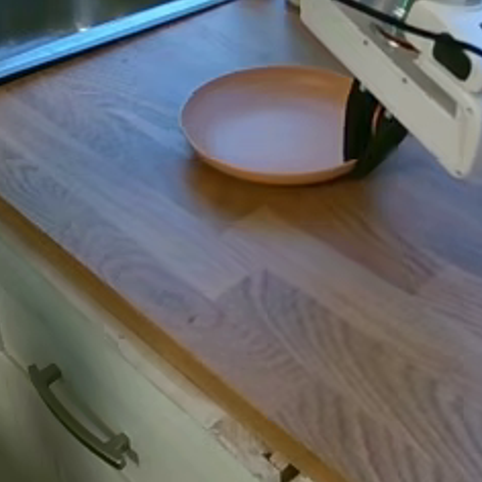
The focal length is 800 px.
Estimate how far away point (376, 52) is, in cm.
58.3
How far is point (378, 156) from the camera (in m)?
0.632
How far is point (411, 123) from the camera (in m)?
0.575
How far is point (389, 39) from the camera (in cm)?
54.9
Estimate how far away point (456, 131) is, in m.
0.541
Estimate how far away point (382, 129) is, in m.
0.615
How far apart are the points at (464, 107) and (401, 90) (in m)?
0.060
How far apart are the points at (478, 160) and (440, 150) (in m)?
0.034
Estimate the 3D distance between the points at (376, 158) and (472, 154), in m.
0.115
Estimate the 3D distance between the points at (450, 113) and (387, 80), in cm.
6.0
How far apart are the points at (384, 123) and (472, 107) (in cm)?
10.8
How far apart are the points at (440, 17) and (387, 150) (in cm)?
15.7
